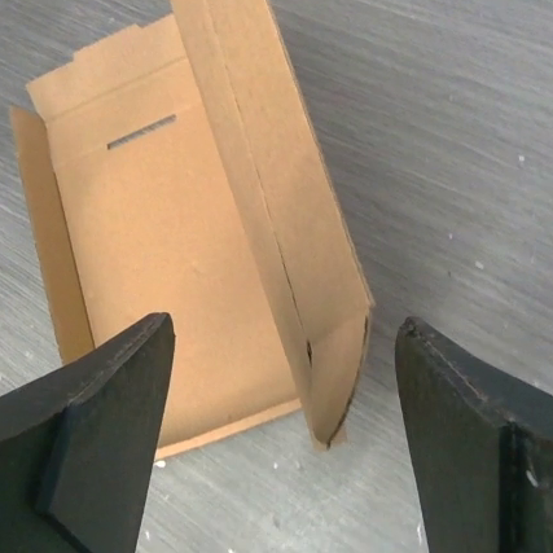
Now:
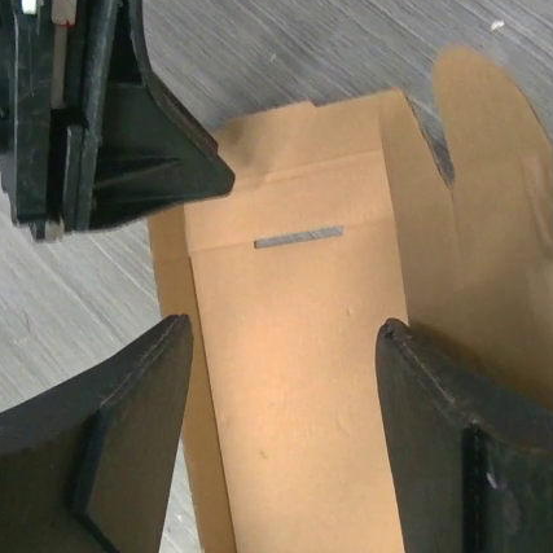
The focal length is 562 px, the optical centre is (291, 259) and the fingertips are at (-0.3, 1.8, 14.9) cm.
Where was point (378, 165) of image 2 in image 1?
[188, 68]
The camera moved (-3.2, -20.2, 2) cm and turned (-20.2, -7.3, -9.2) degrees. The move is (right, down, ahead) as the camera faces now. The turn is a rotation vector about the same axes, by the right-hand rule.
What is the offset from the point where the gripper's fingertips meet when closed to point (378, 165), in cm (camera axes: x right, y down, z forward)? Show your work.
Match in image 1: (188, 68)
Lens distortion: small
Without the rotation = (188, 68) rotated by (20.2, 7.3, 9.2) degrees = (303, -202)
Parallax in y = -202 − 165 = -367 px
Pixels from centre = -202 − 259 = -461 px
Depth = (focal length × move down − pixels from centre × move ahead) ÷ parallax = (562 × (-20.2) − (-461) × 2) ÷ (-367) = (-11352.4 − (-922)) ÷ (-367) = -10430.4 ÷ (-367) = 28.4 cm
Right of the camera = (x − centre x) × depth ÷ focal length = (378 − 291) × 28.4 ÷ 562 = 4.4 cm
Down from the camera = (y − centre y) × depth ÷ focal length = (165 − 259) × 28.4 ÷ 562 = -4.8 cm
Offset = (right, down, depth) − fingertips = (4.4, -4.8, 28.4) − (-0.3, 1.8, 14.9) = (4.7, -6.6, 13.5) cm
Would closing now pinch that exact spot? no
